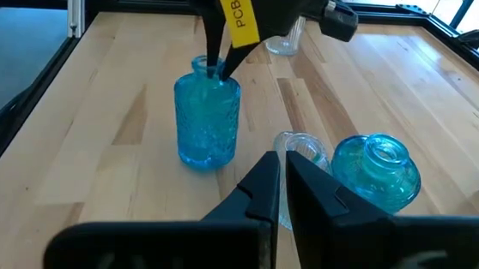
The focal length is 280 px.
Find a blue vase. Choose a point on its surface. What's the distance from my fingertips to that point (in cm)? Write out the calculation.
Where the fingertips would meet: at (284, 163), depth ≈ 10.9 cm
Blue vase: at (207, 97), depth ≈ 24.7 cm
Forward = object depth − fingertip depth = 24.7 − 10.9 = 13.8 cm
Right of the fingertips ≈ -5.5 cm
Down from the fingertips ≈ -3.5 cm
Total distance = √(forward² + right² + down²) = √(13.8² + (-5.5)² + (-3.5)²) = 15.3 cm
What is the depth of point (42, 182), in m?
0.266
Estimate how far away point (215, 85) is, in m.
0.250
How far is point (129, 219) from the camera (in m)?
0.249
